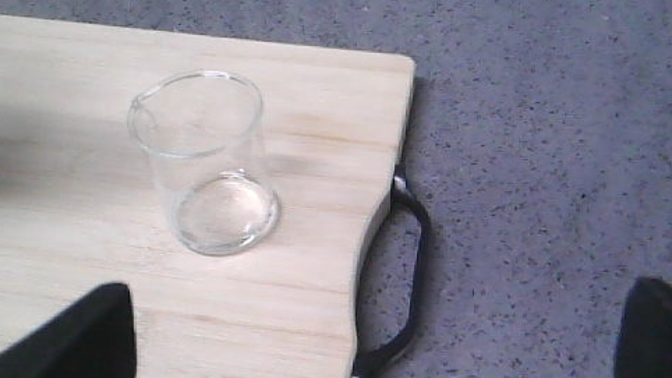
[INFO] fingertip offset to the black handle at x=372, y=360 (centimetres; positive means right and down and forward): -0.5, 9.4, 11.0
